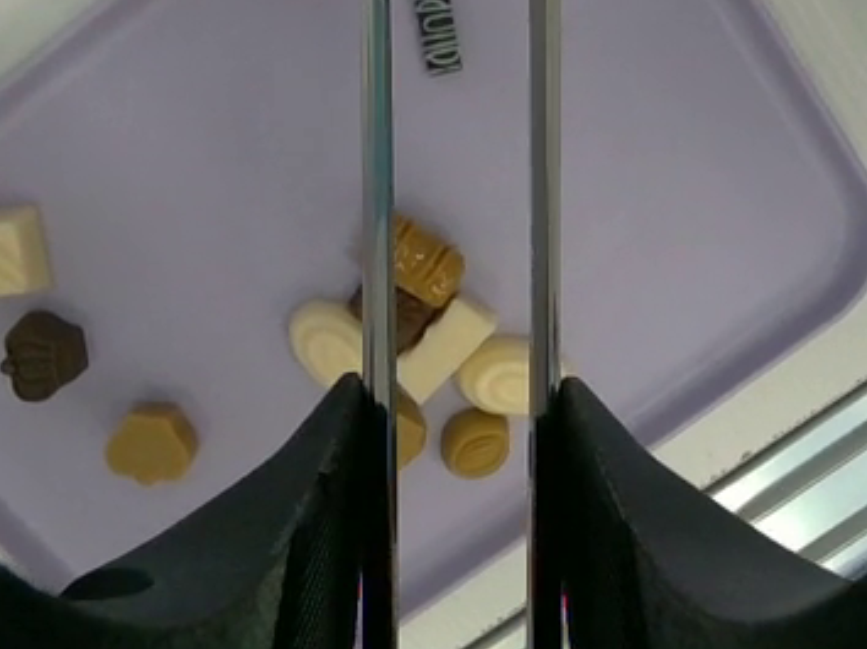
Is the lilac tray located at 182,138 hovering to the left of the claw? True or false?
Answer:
True.
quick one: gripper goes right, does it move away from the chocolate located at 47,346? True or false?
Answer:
True.
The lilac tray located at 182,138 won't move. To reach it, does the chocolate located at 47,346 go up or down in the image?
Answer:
Up.
